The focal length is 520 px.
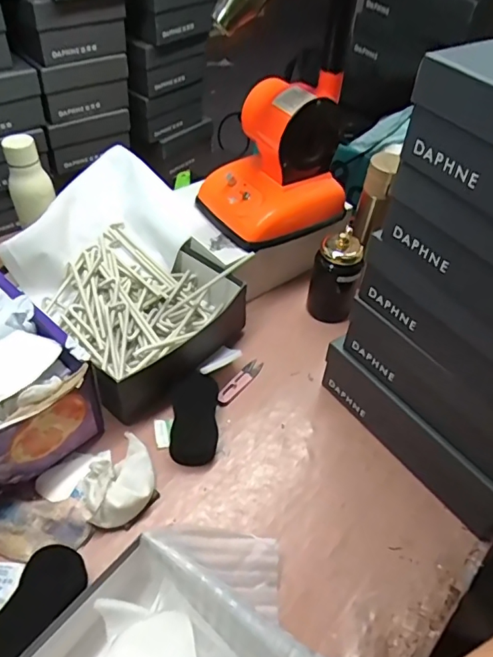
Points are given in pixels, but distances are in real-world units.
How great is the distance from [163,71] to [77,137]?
24.2 centimetres

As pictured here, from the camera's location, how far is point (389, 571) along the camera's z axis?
61.0 cm

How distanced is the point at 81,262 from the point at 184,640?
565 mm

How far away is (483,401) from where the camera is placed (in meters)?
0.541

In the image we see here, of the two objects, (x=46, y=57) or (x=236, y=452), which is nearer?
(x=236, y=452)

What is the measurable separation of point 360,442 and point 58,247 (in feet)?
1.782

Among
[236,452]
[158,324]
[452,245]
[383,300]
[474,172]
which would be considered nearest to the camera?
[474,172]

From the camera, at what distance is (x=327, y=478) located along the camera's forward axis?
0.688 meters

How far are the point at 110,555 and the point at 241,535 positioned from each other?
0.501ft

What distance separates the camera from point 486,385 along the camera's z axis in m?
0.526

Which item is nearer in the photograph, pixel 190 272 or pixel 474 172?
pixel 474 172

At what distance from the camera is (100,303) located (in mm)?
783

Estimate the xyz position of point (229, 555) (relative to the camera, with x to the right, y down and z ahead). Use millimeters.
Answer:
(-19, 254, 583)

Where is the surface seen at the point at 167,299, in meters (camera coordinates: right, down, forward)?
(-0.123, -0.045, 0.814)

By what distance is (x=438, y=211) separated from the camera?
0.483 metres

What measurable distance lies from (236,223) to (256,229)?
33 millimetres

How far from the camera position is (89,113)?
930 mm

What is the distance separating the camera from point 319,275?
2.860 feet

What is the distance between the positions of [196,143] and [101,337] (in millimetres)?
609

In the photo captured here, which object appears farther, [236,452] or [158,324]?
[158,324]

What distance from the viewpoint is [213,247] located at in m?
0.830

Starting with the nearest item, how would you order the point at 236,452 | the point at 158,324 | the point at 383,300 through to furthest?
1. the point at 383,300
2. the point at 236,452
3. the point at 158,324

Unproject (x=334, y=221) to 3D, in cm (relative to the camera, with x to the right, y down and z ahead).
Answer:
(14.6, -17.7, 86.5)
